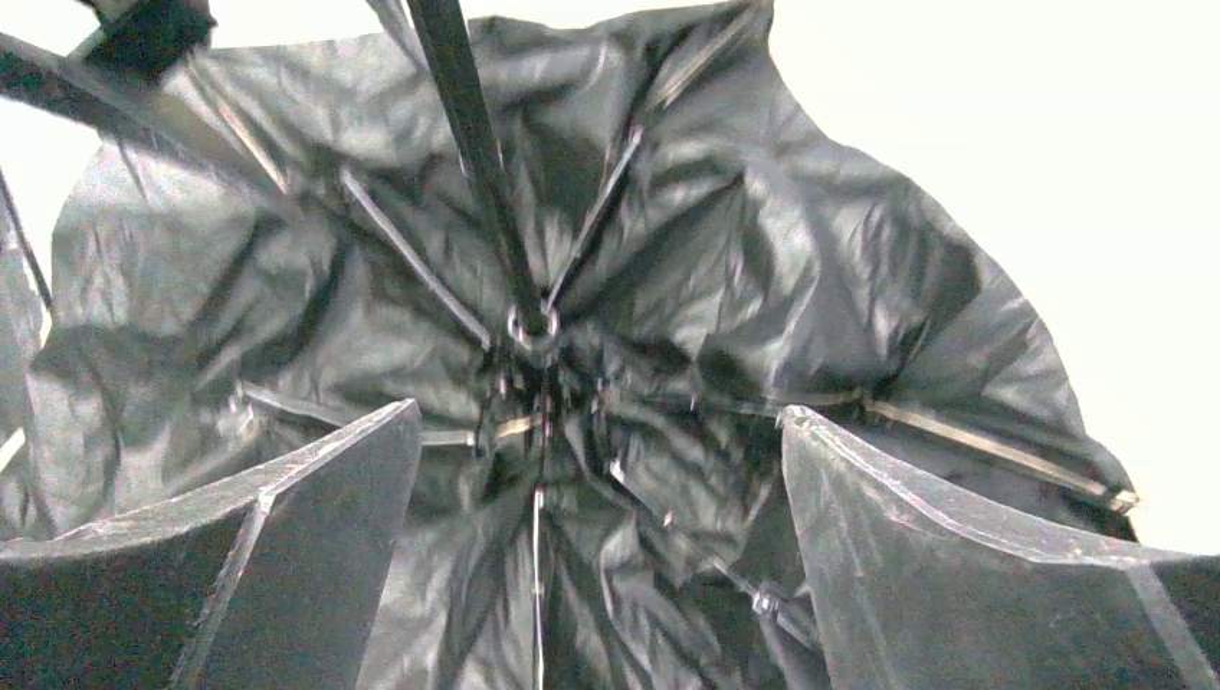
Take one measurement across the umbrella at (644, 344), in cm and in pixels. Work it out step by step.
True span ≈ 58.8 cm
Endpoints: (45, 344), (1052, 344)
Apparent span = 1052 - 45 = 1007 px
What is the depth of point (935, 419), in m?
0.352
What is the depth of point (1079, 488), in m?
0.305
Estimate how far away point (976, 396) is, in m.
0.326
